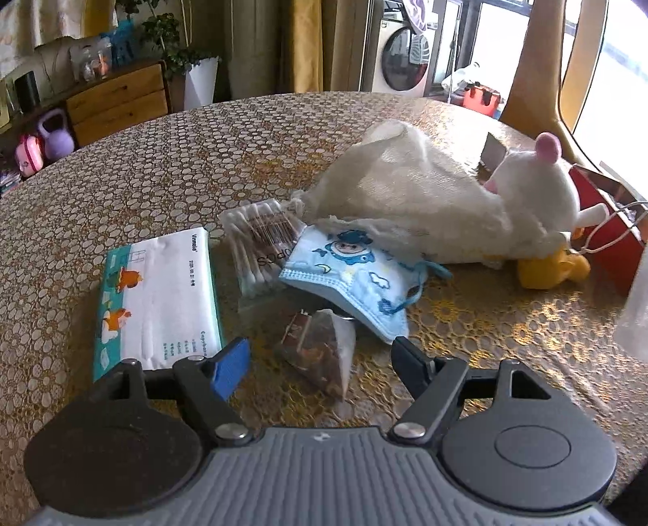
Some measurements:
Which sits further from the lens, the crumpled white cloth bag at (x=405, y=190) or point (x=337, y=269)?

I think the crumpled white cloth bag at (x=405, y=190).

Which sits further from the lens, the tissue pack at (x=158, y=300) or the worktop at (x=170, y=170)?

I think the worktop.

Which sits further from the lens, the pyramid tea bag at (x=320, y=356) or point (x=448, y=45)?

I think point (x=448, y=45).

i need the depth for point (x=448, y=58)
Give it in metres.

1.837m, roughly.

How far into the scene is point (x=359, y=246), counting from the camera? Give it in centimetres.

I'd estimate 19.7cm.

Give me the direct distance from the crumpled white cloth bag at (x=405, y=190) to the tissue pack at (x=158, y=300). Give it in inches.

Roughly 7.3in.

